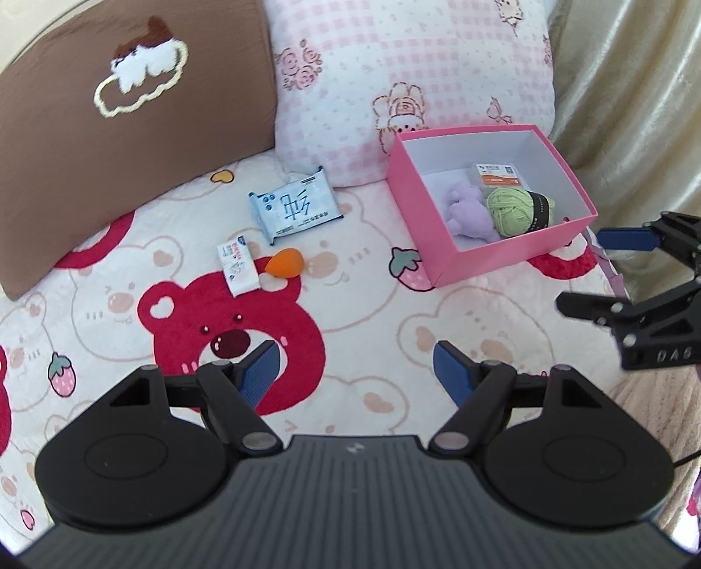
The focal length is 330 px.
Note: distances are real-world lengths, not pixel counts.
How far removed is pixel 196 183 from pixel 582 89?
37.08 inches

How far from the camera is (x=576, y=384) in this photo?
2.94 inches

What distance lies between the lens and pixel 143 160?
15.58 inches

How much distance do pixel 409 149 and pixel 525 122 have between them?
1.005 feet

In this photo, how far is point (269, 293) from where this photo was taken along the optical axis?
432mm

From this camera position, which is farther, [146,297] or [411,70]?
[411,70]

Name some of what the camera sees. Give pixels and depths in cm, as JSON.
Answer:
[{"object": "purple plush toy", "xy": [467, 210], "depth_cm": 46.8}, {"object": "pink checked pillow", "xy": [416, 79], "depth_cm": 45.8}, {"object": "blue wipes pack", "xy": [295, 209], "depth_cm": 46.2}, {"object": "green yarn ball", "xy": [517, 210], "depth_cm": 43.4}, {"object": "pink box", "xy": [504, 256], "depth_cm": 42.0}, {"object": "small white packet", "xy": [238, 269], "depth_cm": 42.2}]

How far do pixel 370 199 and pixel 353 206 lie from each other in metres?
0.031

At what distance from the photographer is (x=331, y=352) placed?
1.326 feet

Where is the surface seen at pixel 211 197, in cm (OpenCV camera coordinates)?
(-22.6, -11.6, 47.9)

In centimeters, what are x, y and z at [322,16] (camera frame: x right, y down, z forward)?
(-4.4, -36.2, 36.2)

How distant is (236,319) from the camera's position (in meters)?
0.409

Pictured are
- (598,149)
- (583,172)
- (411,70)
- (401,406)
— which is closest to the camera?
(401,406)

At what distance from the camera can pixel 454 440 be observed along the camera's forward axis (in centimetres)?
6.0

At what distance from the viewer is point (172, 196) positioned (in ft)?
1.544

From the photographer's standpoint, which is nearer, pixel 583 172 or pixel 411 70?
pixel 411 70

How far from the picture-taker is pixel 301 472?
5.2 centimetres

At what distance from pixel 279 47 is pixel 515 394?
1.634ft
